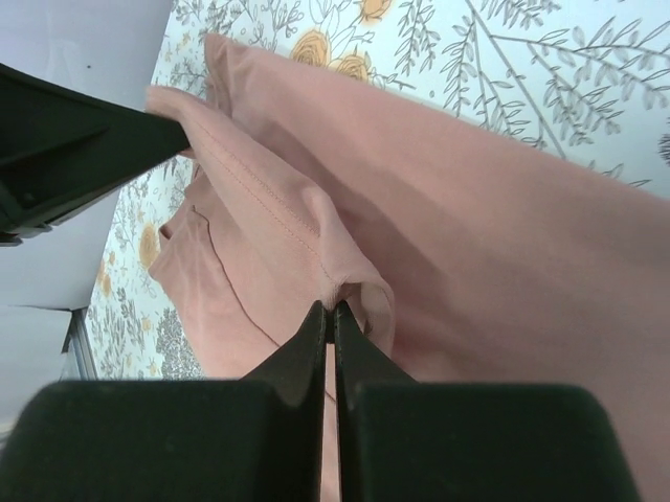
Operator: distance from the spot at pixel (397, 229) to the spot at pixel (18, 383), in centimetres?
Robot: Best guess: 70.9 cm.
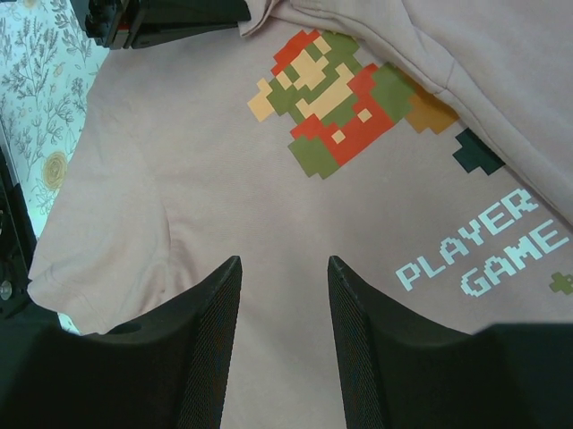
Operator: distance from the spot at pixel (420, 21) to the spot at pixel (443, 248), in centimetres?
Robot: Best guess: 13.6 cm.
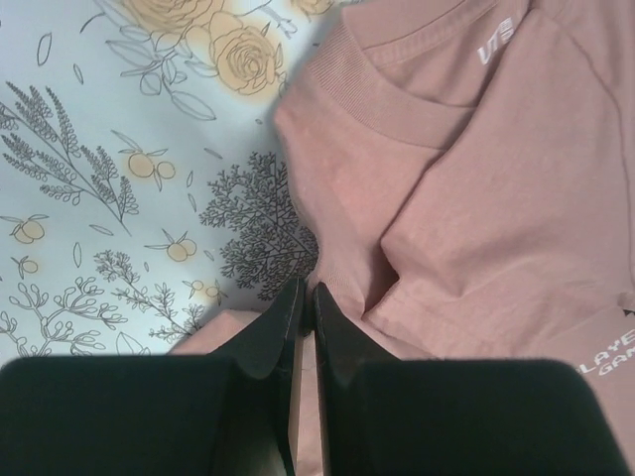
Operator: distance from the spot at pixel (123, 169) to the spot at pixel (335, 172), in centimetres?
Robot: Best guess: 9.9 cm.
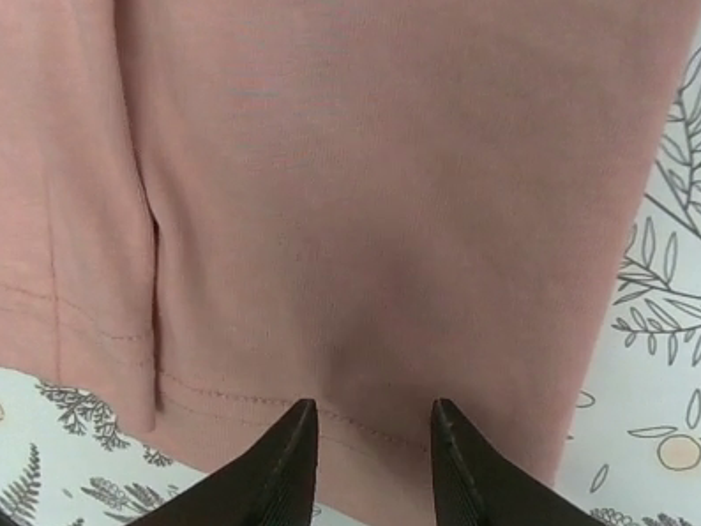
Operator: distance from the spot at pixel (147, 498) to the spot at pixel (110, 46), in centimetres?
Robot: Best guess: 12.6 cm.
